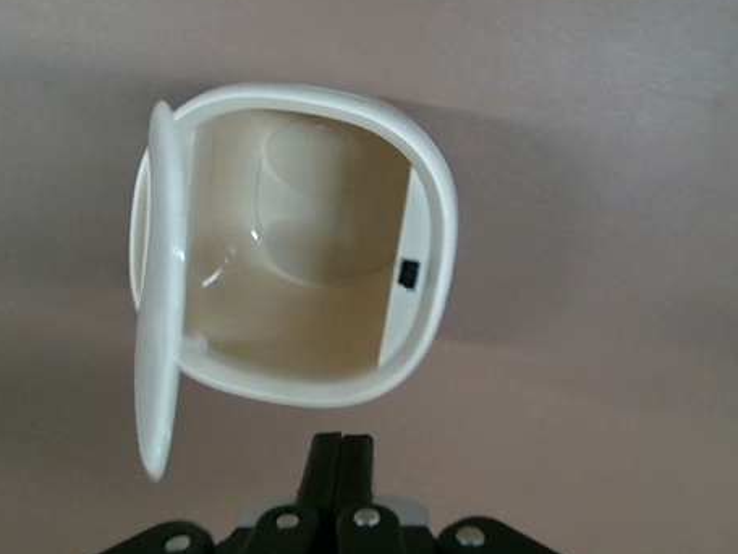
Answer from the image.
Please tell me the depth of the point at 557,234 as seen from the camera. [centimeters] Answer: Approximately 37.9 centimeters
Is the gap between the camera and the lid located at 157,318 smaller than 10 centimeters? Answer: No
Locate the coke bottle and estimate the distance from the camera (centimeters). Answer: Not in the image
